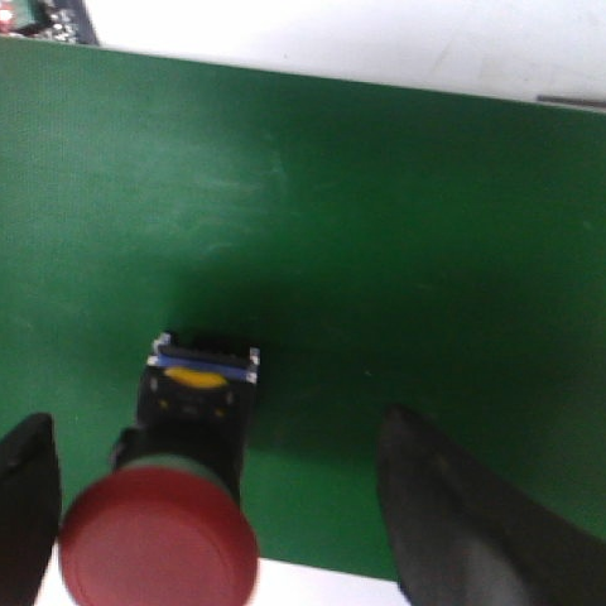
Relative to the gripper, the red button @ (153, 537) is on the left.
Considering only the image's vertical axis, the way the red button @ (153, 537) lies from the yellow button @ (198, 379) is down.
